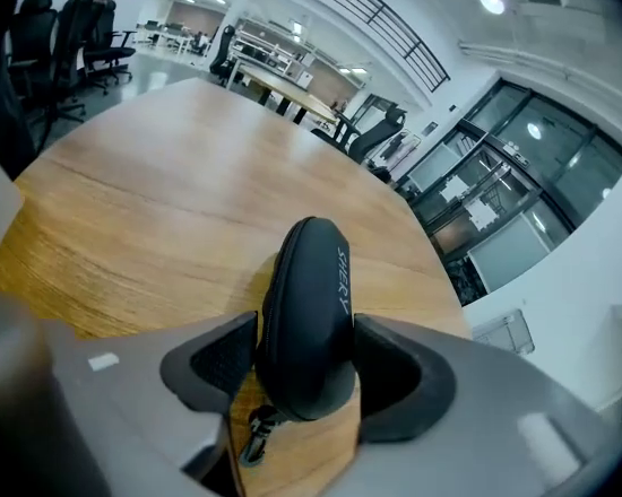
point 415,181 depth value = 374.2 centimeters.
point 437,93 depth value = 288.4 centimeters.
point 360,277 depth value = 22.9 centimeters.
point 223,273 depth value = 12.8 centimeters.
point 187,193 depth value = 14.0 centimeters.
